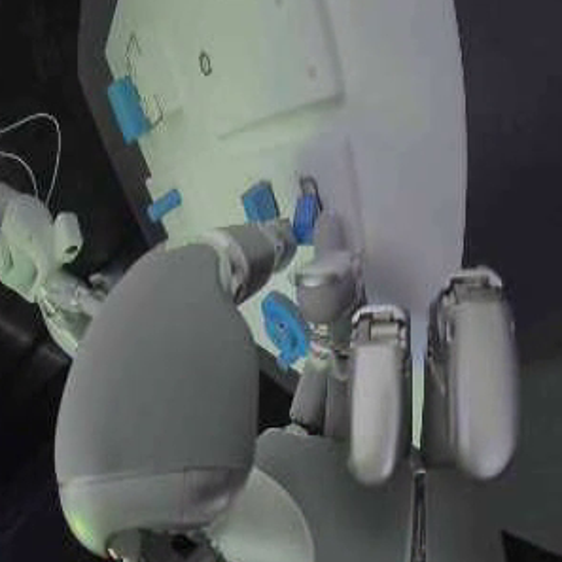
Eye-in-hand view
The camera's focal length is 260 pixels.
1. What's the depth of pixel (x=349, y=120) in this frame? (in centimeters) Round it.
11
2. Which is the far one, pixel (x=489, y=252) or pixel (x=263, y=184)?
pixel (x=263, y=184)
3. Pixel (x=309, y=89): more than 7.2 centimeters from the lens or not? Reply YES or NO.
YES.
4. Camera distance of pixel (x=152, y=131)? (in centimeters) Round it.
25
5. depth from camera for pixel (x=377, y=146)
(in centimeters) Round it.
10
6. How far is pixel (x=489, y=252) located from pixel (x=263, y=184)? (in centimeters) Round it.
13
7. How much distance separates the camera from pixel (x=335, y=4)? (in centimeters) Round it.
8
